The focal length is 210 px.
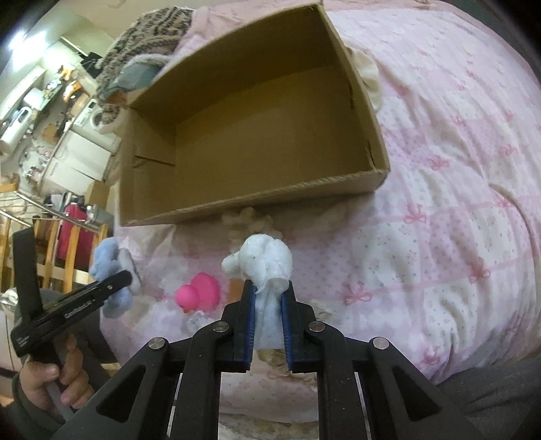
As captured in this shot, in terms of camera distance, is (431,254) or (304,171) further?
(304,171)

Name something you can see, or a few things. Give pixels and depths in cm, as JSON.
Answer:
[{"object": "small white cloth toy", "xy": [260, 262], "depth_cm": 11.7}]

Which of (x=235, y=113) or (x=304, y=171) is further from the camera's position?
(x=235, y=113)

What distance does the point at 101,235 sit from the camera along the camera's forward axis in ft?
3.771

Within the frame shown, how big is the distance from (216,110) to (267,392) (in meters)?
0.354

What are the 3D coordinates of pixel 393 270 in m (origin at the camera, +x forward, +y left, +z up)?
(0.148, -0.103, -0.029)

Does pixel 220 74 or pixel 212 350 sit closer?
pixel 212 350

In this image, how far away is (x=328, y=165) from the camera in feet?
0.665

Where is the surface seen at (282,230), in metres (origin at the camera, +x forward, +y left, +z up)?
(0.210, -0.014, 0.005)

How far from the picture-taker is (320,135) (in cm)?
20.5

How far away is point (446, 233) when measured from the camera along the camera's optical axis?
5.36 inches

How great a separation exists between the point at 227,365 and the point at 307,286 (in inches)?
5.06

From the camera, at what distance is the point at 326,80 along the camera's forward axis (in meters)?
0.194

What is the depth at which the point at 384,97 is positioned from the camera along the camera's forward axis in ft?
0.692

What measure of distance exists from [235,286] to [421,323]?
0.602ft

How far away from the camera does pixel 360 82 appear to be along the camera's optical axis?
0.321 feet

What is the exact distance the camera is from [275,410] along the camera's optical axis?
0.149 m

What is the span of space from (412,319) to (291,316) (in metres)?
0.121
